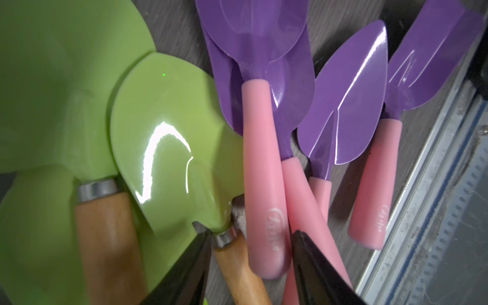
Wrist-cam up/down from the gripper axis toward the brown handle at pixel (238, 264) - down
lateral move to align with the brown handle at pixel (238, 264) - left by 0.7 centimeters
